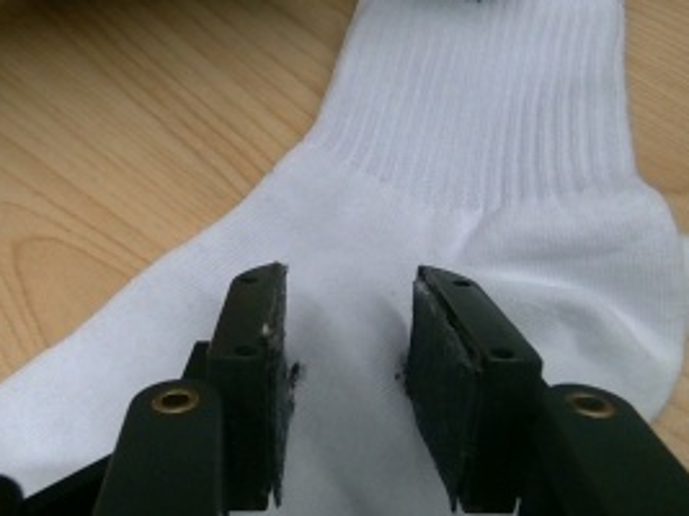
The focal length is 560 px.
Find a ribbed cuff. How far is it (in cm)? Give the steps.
Position in the image: (473, 109)
Endpoints: (329, 96), (625, 96)
Size in pixels = 625 - 329 = 296 px
Physical size: about 7.6 cm
Depth = focal length * physical size / size in pixels = 560 * 7.6 / 296 = 14.4 cm
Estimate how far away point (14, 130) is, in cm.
14.7
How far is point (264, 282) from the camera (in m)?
0.091
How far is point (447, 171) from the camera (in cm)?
13.5
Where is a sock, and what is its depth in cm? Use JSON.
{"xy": [458, 171], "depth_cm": 13.4}
